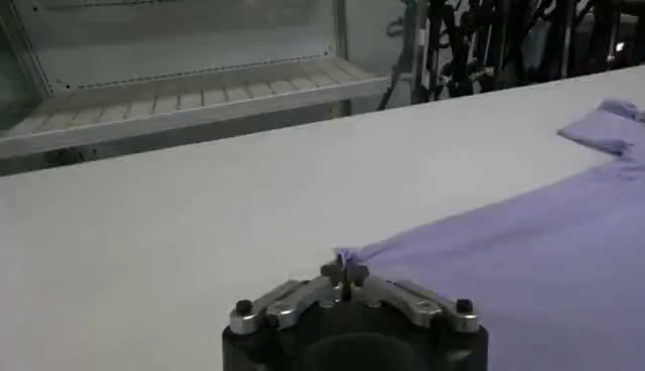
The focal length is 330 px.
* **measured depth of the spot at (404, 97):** 1262 mm
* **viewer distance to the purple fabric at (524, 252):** 236 mm
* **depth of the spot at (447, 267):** 228 mm
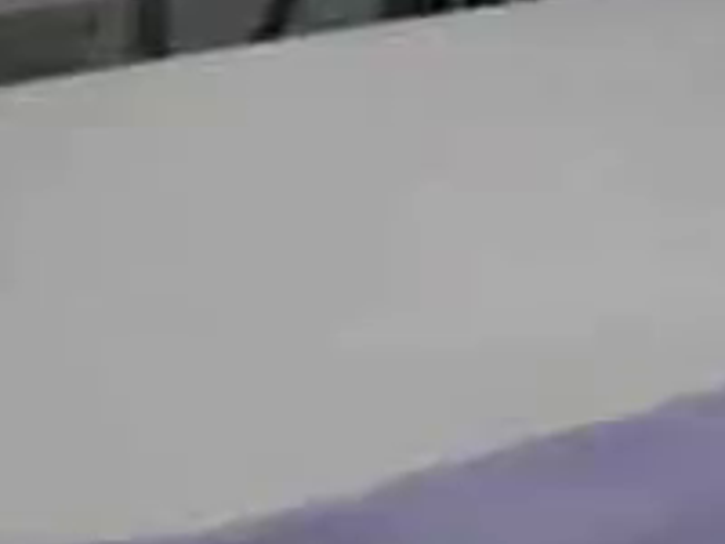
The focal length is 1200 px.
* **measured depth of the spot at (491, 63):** 496 mm
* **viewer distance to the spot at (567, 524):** 264 mm
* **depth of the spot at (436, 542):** 253 mm
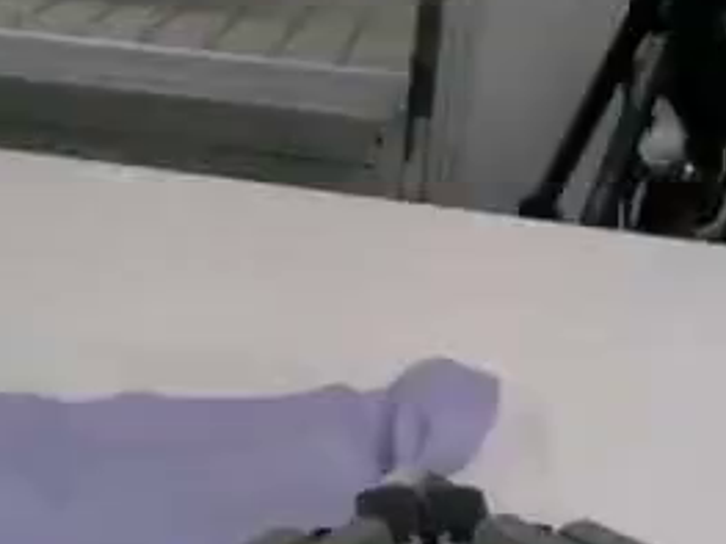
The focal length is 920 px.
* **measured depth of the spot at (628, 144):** 812 mm
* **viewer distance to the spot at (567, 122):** 1161 mm
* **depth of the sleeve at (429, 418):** 243 mm
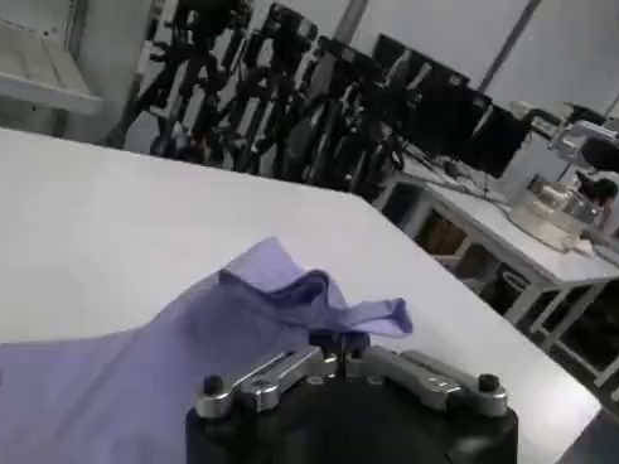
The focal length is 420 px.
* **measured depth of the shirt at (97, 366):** 276 mm
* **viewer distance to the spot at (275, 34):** 1211 mm
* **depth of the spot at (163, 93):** 1214 mm
